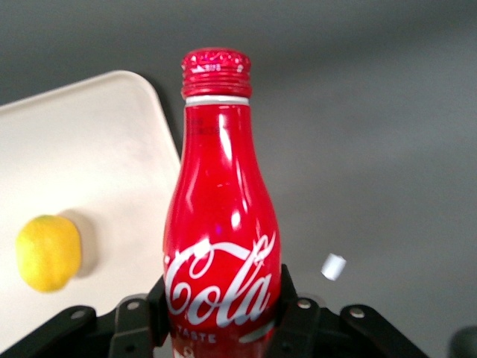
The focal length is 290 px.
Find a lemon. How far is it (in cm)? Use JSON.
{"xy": [48, 242], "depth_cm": 27.8}
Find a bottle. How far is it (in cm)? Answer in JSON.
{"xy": [222, 260], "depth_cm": 10.1}
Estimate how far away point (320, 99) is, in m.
0.313
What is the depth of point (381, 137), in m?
0.324
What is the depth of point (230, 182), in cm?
10.4
